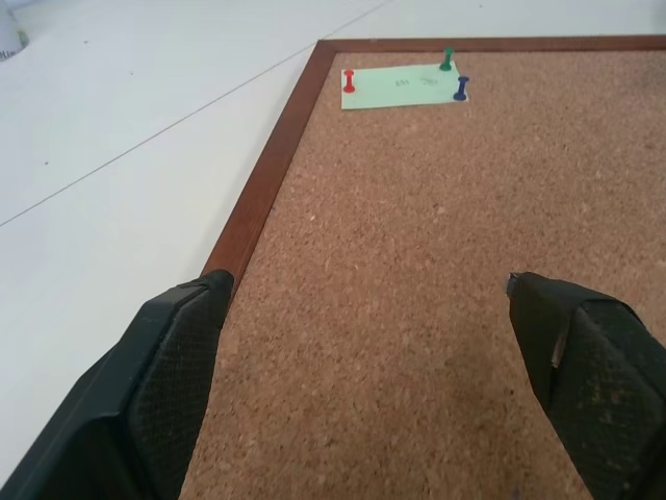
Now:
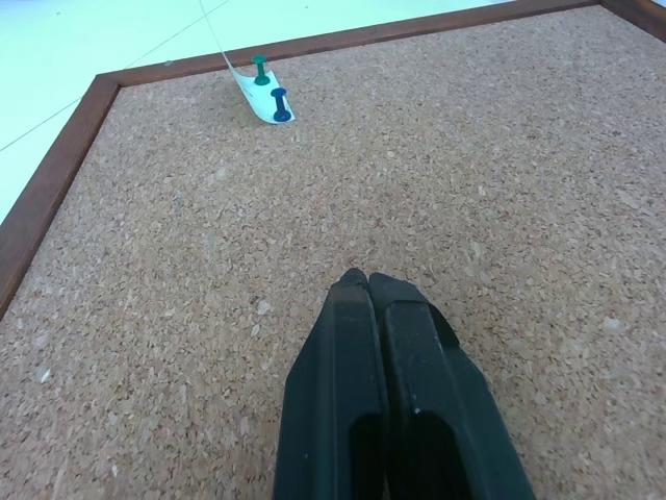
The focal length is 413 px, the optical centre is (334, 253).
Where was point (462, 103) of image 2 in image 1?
[600, 113]
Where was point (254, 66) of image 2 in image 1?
[440, 54]
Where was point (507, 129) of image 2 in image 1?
[630, 138]
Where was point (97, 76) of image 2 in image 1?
[319, 41]
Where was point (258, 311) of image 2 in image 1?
[437, 212]
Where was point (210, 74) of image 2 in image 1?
[404, 54]
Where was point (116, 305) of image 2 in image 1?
[349, 191]
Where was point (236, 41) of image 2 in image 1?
[421, 28]
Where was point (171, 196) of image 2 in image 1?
[379, 136]
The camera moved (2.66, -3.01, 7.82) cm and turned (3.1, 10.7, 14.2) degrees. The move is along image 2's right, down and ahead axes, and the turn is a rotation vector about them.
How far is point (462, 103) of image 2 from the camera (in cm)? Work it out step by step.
Same point in image 1: (600, 113)
Lens distortion: small
Corrected for the turn = (600, 113) rotated by (-3.1, -10.7, -14.2) degrees = (464, 103)
Parallax in x = 464 − 462 = 2 px, too small to triangulate
Depth ≈ 16.3 cm
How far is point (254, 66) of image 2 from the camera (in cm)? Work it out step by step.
Same point in image 1: (440, 54)
Lens distortion: small
Corrected for the turn = (440, 54) rotated by (-3.1, -10.7, -14.2) degrees = (313, 74)
Parallax in x = 313 − 254 = 59 px
Pixels from centre = 313 − 334 = -21 px
Depth = (focal length × move right − pixels from centre × move ahead) ÷ parallax = (413 × 2.66 − (-21) × 7.82) ÷ 59 = (1098.58 − (-164.22)) ÷ 59 = 1262.8 ÷ 59 = 21.4 cm
